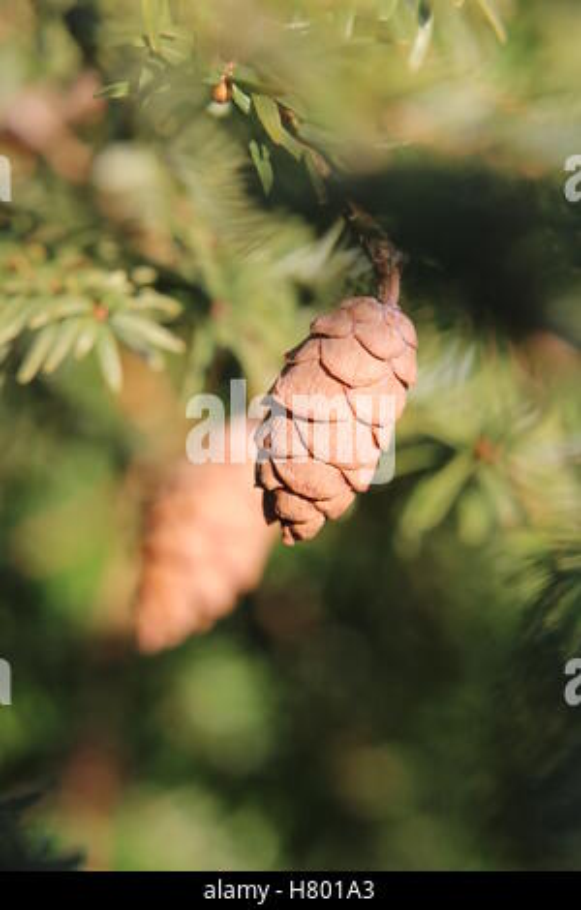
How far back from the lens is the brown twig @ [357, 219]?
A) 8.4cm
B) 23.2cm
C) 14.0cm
B
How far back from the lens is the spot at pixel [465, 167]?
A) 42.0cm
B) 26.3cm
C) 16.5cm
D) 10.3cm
B
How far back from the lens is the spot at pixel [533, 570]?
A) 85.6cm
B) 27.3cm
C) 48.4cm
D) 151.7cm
B
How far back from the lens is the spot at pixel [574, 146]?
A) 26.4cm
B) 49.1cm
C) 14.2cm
A
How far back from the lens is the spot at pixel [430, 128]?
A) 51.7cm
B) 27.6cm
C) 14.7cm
B
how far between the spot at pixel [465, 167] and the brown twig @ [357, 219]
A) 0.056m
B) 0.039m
B
